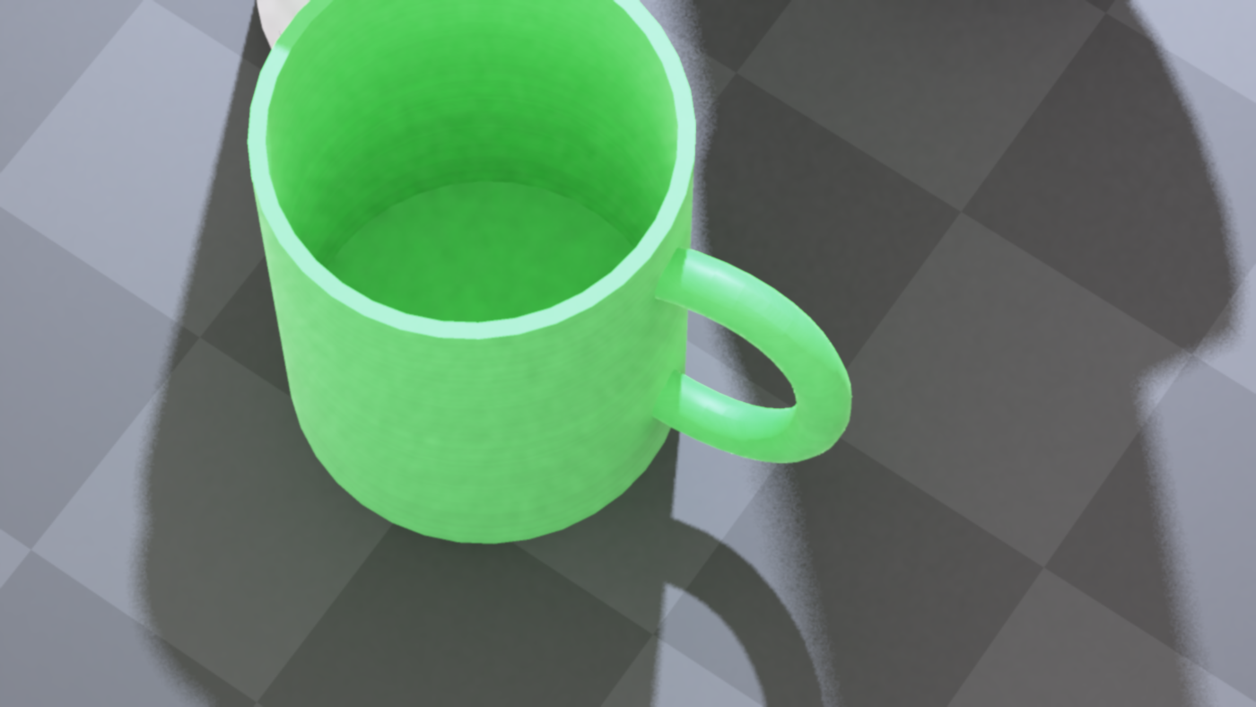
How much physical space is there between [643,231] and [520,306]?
0.029 meters

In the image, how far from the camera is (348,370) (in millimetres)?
767

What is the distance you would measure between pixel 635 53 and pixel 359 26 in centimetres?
5.0

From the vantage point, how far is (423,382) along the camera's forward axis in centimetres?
75.6

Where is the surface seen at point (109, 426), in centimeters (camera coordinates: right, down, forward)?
(-10.1, 1.4, 83.7)

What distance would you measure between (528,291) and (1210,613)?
146 mm

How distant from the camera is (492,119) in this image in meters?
0.827

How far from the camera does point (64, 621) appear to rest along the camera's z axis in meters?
0.822

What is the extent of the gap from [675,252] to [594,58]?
0.049m

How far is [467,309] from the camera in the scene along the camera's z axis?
84.2 centimetres

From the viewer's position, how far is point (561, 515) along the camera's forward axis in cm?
82.2

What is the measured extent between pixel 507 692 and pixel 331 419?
2.48 inches

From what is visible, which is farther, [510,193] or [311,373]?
[510,193]

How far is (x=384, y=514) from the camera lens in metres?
0.828

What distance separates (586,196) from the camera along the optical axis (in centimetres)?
84.6

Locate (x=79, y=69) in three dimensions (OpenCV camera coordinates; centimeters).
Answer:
(-11.0, -5.7, 86.7)

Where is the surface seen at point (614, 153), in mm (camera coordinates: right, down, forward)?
(-2, -38, 818)

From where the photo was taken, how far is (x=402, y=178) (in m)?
0.842

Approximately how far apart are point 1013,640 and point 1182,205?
0.098 m
